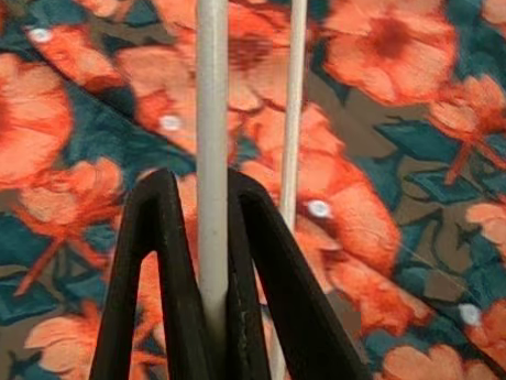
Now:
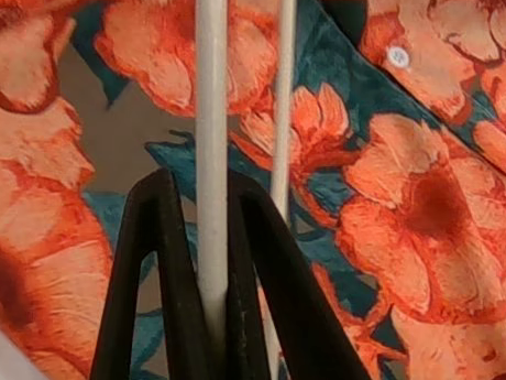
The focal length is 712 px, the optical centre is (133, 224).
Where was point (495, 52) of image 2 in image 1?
[256, 102]
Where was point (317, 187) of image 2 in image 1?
[91, 237]
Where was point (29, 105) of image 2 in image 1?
out of view
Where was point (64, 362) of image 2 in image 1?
out of view
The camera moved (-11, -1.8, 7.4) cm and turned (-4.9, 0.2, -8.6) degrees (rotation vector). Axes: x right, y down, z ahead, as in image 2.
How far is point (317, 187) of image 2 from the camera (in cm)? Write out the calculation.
Same point in image 1: (91, 237)
Lens distortion: small
Without the rotation = (91, 237) rotated by (4.9, -0.2, 8.6) degrees = (92, 170)
Shift in x = 92 - 317 = -225 px
Pixels from centre = 92 - 133 = -41 px
Depth = (focal length * move right - pixels from centre * move ahead) / shift = (712 * (-11) - (-41) * 7.4) / (-225) = (-7832 - (-303.4)) / (-225) = -7528.6 / (-225) = 33.5 cm
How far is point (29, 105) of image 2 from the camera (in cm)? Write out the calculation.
Same point in image 1: out of view, so can't triangulate
Estimated depth ≈ 32.7 cm
